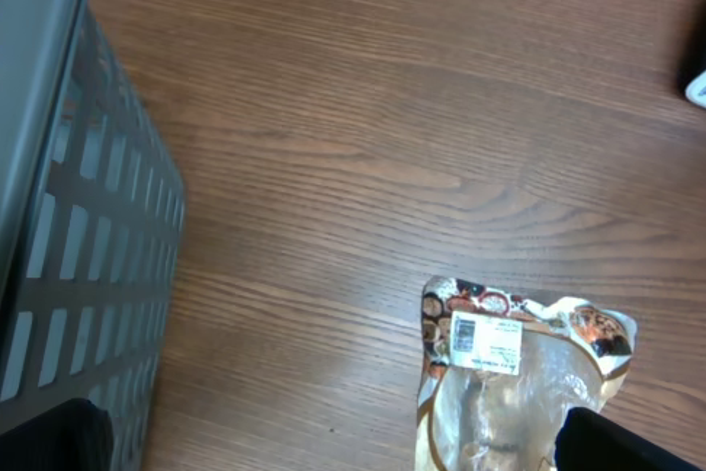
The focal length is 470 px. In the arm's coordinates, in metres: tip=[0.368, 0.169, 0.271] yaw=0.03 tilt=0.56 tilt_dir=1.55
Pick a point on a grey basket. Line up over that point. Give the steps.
Grey basket: pixel (23, 217)
Spot straight below the gripper: (317, 339)
Error right in the image ≈ -0.069 m
Error up in the image ≈ 0.043 m
Image right, in the arm's axes = (cos(yaw), sin(yaw)) = (cos(0.03), sin(0.03)) = (1.000, 0.030)
Image up, in the arm's axes = (-sin(yaw), cos(yaw)) = (-0.030, 1.000)
Move = error right × image right + error up × image up = -0.069 × (1.000, 0.030) + 0.043 × (-0.030, 1.000) = (-0.070, 0.041) m
Target = tip + move = (0.368, 0.169) + (-0.070, 0.041) = (0.298, 0.210) m
Length of the move = √((-0.070)² + 0.041²) = 0.081 m
Lined up to begin with (within 0.02 m)? 0.081 ≥ 0.02, so no
